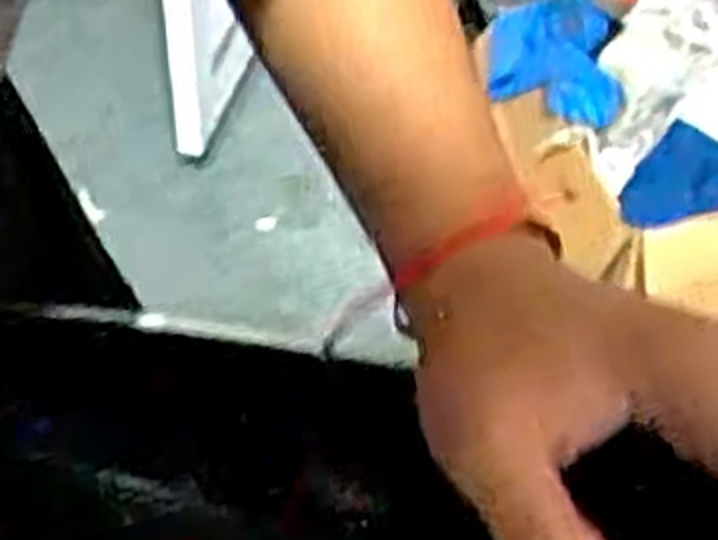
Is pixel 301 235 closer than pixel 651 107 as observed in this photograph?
No

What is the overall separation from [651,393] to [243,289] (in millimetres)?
1301

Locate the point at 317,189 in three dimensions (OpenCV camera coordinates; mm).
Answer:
(-52, -100, 1625)

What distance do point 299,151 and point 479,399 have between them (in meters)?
1.27

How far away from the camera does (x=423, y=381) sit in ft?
1.34

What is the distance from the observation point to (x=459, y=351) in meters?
0.40

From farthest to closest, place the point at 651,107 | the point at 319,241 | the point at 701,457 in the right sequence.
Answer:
1. the point at 319,241
2. the point at 651,107
3. the point at 701,457

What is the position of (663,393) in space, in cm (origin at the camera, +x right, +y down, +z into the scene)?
(8.5, 3.4, 37.0)

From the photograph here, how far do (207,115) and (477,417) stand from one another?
1.32m

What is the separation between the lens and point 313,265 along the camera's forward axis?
63.48 inches

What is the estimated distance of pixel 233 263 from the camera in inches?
65.61

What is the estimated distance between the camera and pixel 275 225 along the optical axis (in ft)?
5.38

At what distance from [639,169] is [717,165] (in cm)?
8.3

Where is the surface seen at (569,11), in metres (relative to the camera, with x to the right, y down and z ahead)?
(0.224, -0.276, 1.394)

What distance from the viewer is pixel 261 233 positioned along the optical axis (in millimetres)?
1655

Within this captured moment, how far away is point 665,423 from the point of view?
371 millimetres

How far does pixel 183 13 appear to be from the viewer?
157.6 cm

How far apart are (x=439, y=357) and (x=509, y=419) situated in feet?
0.11

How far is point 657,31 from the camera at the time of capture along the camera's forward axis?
1338 mm

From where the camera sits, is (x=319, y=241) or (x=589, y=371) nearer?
(x=589, y=371)

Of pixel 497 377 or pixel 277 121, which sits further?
pixel 277 121

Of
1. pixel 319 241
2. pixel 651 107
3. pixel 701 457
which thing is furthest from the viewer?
pixel 319 241

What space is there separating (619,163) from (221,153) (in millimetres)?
570
